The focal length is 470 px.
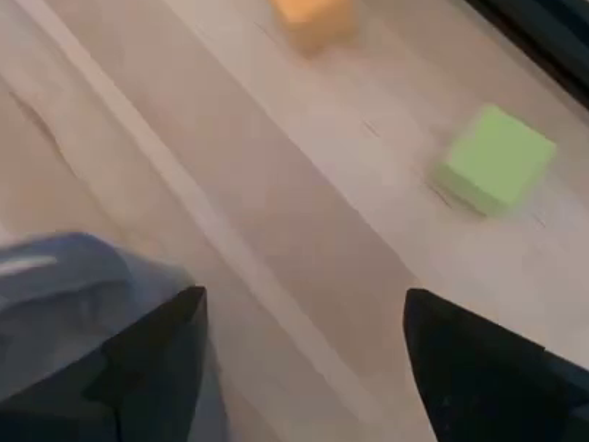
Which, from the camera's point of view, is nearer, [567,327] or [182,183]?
[567,327]

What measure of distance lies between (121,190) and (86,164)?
2.5cm

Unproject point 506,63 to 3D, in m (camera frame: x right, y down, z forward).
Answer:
(0.092, -0.068, 0.214)

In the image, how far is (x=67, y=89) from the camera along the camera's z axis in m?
0.245

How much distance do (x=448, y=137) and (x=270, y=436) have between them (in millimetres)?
155

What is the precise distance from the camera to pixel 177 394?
0.077 metres

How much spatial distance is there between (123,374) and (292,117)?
0.178m

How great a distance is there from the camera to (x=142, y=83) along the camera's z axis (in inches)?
9.42

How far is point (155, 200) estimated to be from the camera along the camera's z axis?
23.1cm

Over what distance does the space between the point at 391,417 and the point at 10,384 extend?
0.186 meters

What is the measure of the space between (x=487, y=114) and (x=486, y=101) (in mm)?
34

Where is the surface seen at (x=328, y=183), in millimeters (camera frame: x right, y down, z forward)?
(15, -17, 219)

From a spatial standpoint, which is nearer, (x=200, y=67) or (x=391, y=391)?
(x=391, y=391)

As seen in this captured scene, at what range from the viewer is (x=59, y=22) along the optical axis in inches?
9.86

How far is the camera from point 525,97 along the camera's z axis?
8.30 inches

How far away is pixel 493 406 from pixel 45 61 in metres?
0.266

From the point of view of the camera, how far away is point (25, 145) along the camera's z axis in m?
0.244

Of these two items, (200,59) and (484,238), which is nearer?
(484,238)

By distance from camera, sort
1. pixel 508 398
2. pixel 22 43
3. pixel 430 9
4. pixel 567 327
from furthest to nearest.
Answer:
pixel 22 43 → pixel 430 9 → pixel 567 327 → pixel 508 398

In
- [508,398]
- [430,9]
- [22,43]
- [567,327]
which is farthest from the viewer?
[22,43]

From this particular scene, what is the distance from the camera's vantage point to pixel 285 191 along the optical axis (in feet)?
0.728

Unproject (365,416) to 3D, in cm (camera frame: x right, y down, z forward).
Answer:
(3.0, 8.5, 20.3)

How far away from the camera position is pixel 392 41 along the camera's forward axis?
0.223 metres
